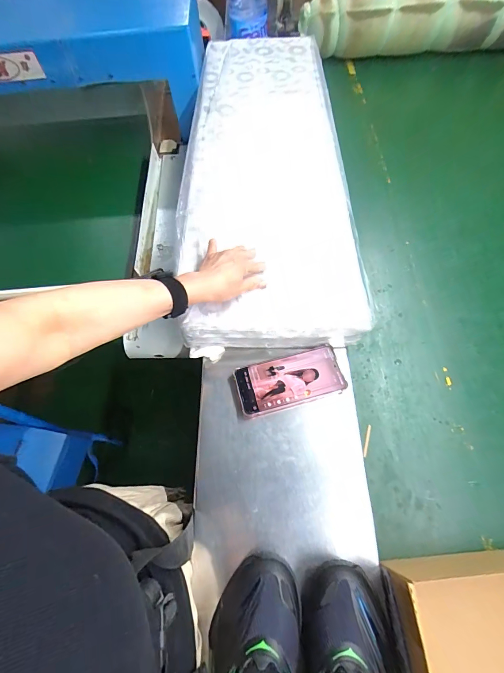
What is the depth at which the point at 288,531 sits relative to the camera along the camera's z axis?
42.8cm

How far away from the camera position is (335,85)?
1056mm

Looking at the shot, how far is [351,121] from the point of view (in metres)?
1.13

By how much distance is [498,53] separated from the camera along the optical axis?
1.10 m

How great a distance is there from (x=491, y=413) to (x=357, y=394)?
204 millimetres

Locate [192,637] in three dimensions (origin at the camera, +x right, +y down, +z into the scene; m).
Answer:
(-0.057, 0.288, 0.317)

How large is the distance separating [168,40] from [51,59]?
0.960 ft

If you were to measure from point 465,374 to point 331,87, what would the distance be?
1001 millimetres

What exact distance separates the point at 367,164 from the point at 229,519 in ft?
2.66

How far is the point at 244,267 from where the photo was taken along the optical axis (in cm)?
48.0

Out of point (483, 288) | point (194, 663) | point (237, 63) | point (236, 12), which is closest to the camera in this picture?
point (194, 663)

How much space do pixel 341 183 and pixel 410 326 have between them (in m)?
0.30

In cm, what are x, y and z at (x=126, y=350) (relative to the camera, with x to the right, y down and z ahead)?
(-24.7, 2.6, 64.8)

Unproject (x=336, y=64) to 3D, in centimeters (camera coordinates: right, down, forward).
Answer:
(26.7, -85.8, 104.3)

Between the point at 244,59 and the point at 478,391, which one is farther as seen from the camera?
the point at 244,59

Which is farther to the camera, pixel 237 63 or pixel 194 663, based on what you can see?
pixel 237 63

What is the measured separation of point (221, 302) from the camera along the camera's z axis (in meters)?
0.51

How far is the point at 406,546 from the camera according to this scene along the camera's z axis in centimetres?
44.1

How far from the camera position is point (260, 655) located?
12.63 inches

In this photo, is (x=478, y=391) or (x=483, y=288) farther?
(x=483, y=288)

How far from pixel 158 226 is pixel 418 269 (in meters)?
0.59

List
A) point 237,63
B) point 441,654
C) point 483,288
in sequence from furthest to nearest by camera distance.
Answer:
point 237,63 > point 483,288 > point 441,654

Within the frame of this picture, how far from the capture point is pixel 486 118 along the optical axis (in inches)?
46.39
